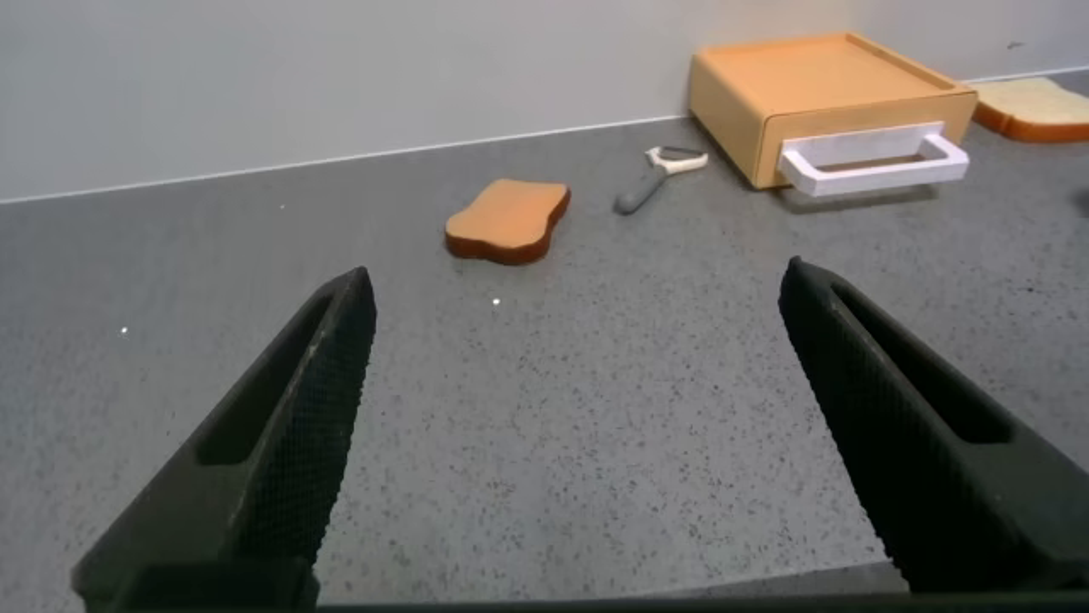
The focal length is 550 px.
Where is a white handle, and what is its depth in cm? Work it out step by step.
Location: (848, 147)
Edge pixels: (782, 170), (959, 149)
Size in the image = sqrt((959 - 782)^2 + (170 - 149)^2) = 178 px
Physical size: about 15.1 cm
Distance = focal length * physical size / size in the image = 550 * 15.1 / 178 = 46.7 cm
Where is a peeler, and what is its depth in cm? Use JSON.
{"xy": [674, 160], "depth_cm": 57.3}
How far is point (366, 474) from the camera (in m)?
0.326
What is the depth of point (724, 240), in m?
0.478
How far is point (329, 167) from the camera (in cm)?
67.1
